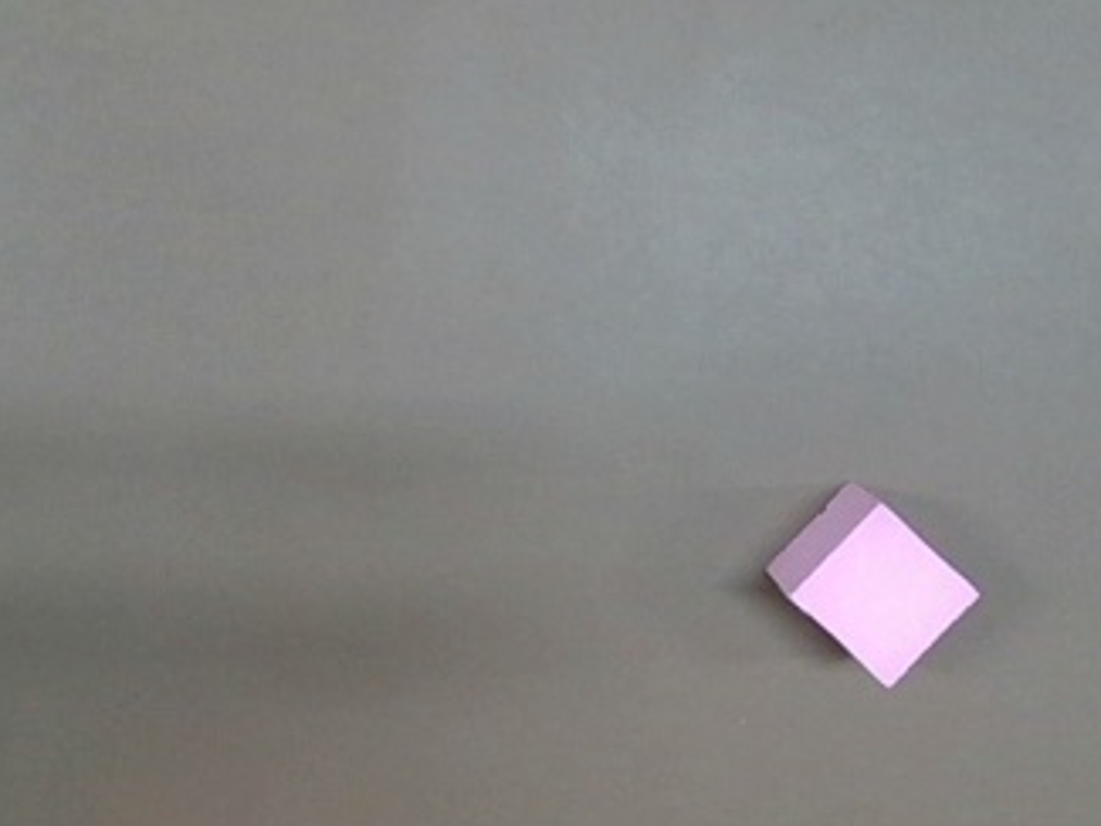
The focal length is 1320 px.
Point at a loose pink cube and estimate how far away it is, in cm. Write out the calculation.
Position in the image: (872, 580)
Edges: (806, 522), (933, 644)
Apparent size = sqrt((933 - 806)^2 + (644 - 522)^2) = 176 px
Actual size ≈ 8.0 cm
Depth = focal length * actual size / apparent size = 1320 * 8.0 / 176 = 60.0 cm
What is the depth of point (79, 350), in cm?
61.5
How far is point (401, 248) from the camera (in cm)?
61.3
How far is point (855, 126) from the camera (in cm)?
61.2
